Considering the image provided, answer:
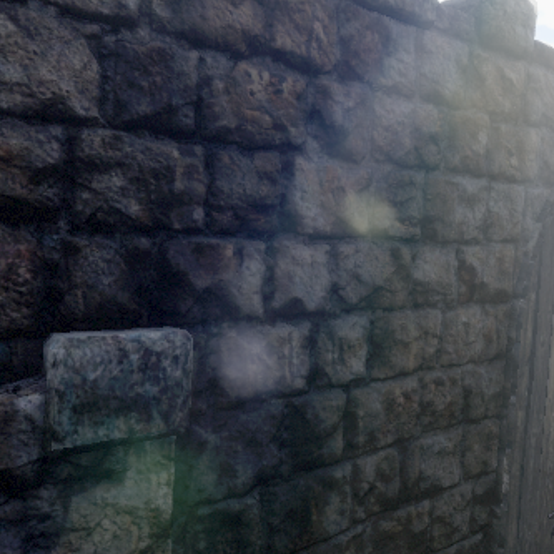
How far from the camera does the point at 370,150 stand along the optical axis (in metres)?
2.91

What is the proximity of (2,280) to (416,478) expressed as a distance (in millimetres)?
2614

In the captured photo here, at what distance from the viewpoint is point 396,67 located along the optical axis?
2.95 meters

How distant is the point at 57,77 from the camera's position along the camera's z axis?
2.10 meters

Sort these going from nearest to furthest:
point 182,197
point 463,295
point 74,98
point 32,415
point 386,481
point 32,415, point 74,98, point 182,197, point 386,481, point 463,295

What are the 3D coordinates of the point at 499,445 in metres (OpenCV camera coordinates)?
(1.62, 1.21, 3.72)

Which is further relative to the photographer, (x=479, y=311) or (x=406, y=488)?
(x=479, y=311)

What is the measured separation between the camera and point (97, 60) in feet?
7.08

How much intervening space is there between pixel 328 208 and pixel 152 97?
103cm

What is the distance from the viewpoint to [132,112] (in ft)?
7.29

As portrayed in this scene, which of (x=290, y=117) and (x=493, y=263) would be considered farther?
(x=493, y=263)

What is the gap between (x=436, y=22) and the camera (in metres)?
3.07

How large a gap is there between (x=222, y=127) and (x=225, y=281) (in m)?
0.70

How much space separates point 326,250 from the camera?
2.82 m

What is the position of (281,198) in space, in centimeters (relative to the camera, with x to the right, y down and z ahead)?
(4, -39, 265)

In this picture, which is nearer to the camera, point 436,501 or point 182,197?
point 182,197

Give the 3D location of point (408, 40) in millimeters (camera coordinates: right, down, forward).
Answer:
(756, -1339, 2970)

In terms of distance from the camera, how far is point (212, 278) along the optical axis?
8.04ft

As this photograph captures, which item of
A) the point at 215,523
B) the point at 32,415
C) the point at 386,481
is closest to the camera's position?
the point at 32,415

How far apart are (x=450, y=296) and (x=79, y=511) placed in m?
2.39

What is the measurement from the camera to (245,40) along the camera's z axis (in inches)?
97.7

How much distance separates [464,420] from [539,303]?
4.81 ft

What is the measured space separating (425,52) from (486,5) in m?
0.60
